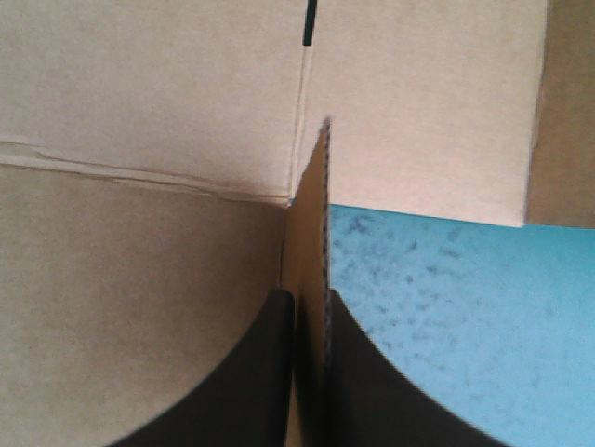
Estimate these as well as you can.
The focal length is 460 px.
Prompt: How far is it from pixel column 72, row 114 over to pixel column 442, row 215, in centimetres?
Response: approx 15.4 centimetres

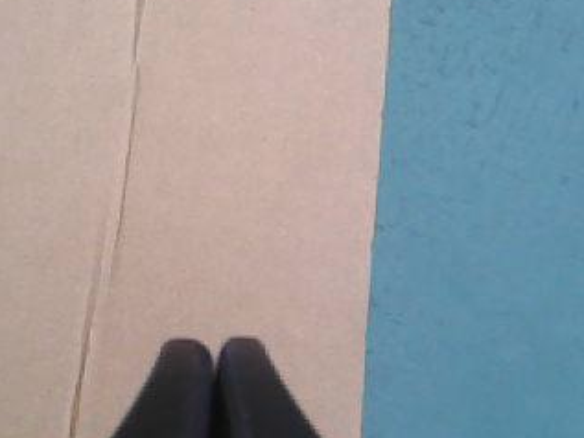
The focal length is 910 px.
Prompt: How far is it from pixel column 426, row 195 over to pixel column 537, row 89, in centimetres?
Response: approx 6.6 centimetres

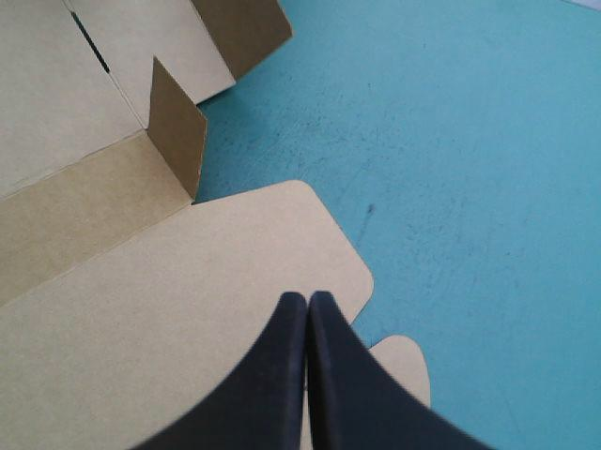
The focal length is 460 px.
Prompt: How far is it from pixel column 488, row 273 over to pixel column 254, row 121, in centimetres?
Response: approx 26.7 centimetres

